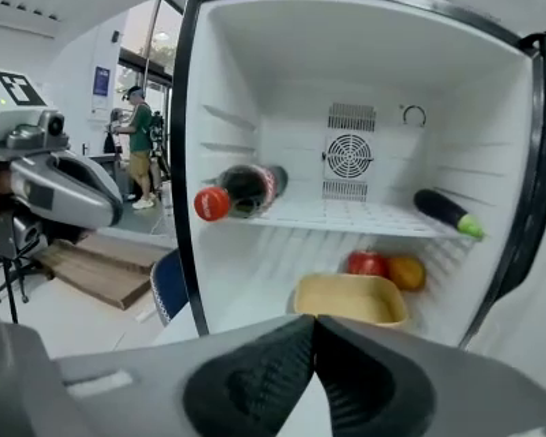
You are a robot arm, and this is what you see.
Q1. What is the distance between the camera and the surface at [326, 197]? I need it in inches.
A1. 15.7 in.

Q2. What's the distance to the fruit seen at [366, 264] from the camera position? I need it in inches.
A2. 14.0 in.

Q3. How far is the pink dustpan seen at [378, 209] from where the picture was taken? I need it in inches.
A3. No pink dustpan in view, so I can't say.

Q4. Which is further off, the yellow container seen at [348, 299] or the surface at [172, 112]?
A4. The yellow container seen at [348, 299].

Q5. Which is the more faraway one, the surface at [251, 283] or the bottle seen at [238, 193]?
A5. The surface at [251, 283].

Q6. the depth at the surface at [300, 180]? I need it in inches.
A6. 15.8 in.

